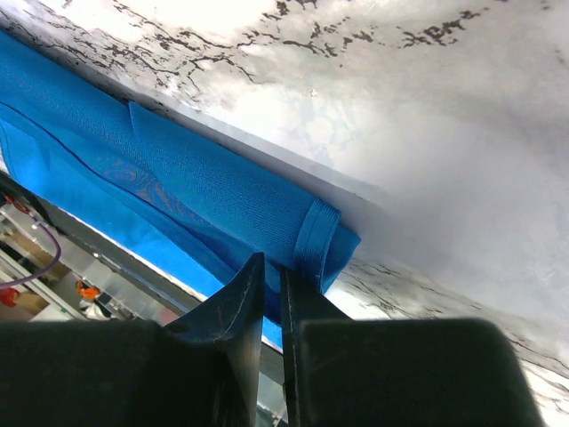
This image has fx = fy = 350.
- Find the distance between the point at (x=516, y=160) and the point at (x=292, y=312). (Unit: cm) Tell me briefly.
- Looks like 5.9 cm.
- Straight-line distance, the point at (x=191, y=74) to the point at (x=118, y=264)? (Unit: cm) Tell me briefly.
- 39.6 cm
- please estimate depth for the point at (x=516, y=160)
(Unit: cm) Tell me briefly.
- About 6.9 cm from the camera.
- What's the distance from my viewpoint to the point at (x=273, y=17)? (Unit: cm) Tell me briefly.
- Maybe 7.5 cm.
